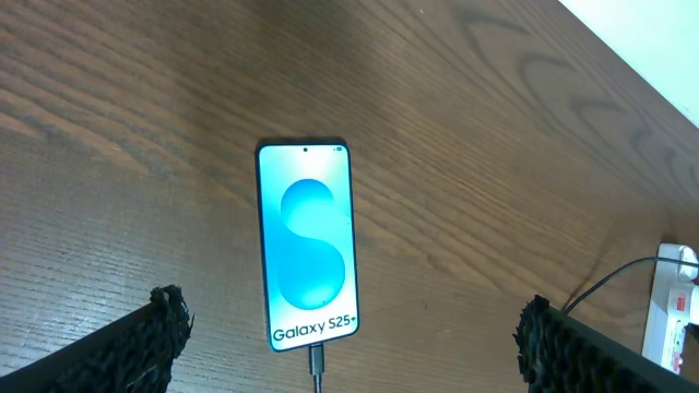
How far apart are the jaw tips and the phone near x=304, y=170 (centimetres)?
about 18.9 cm
